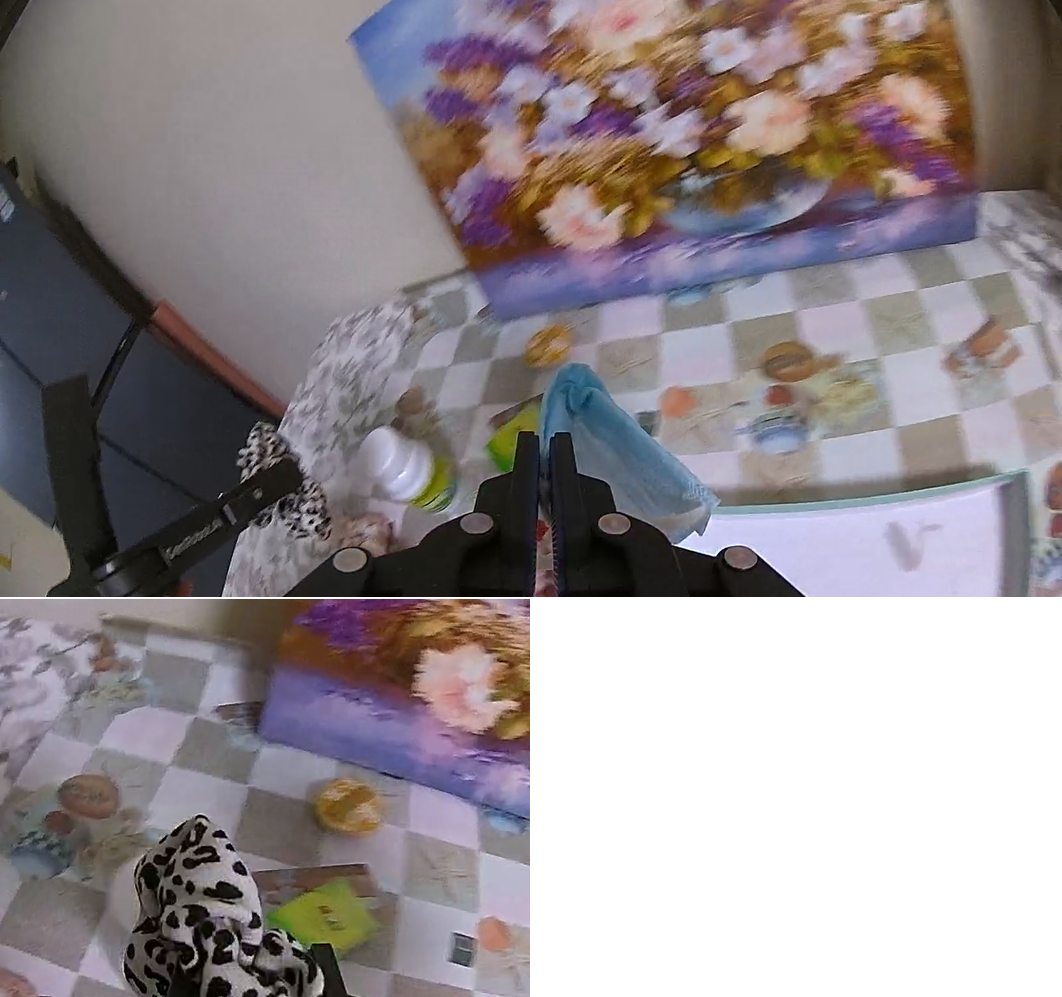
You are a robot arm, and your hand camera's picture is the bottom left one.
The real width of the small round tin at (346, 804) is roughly 5.6 cm.
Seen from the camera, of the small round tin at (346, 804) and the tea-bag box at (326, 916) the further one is the small round tin.
